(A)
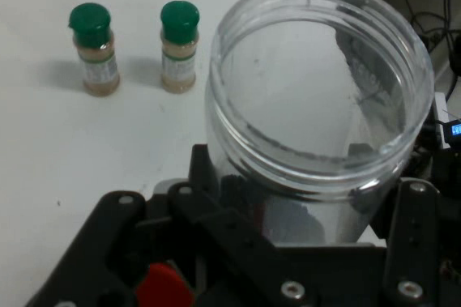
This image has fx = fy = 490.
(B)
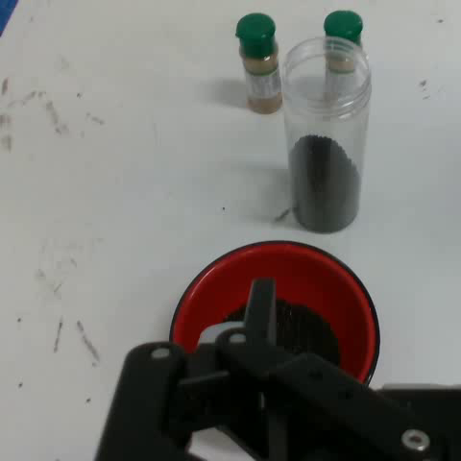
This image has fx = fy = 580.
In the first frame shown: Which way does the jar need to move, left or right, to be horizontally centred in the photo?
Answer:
Right
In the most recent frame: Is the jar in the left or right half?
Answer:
Right
